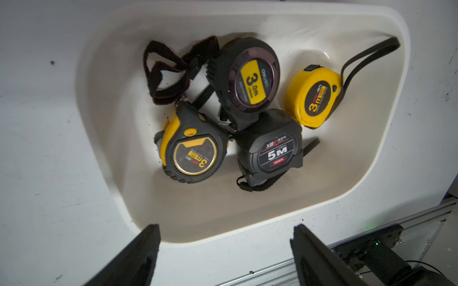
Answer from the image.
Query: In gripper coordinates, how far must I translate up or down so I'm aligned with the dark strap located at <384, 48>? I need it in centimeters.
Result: 9.1 centimeters up
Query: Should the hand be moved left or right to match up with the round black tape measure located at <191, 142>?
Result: Left
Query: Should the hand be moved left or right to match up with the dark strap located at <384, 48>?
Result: Right
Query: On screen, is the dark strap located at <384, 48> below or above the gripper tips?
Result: Above
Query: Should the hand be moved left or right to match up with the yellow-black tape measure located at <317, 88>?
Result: Right
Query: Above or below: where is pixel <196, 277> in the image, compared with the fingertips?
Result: Below
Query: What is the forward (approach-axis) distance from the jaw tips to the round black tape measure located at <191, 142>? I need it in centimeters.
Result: 6.3 centimeters
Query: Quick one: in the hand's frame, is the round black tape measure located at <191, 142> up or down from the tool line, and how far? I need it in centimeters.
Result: 2.2 centimeters up
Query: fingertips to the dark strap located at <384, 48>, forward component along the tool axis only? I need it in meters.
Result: 0.084 meters
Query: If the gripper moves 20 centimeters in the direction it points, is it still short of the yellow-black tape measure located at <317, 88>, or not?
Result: No
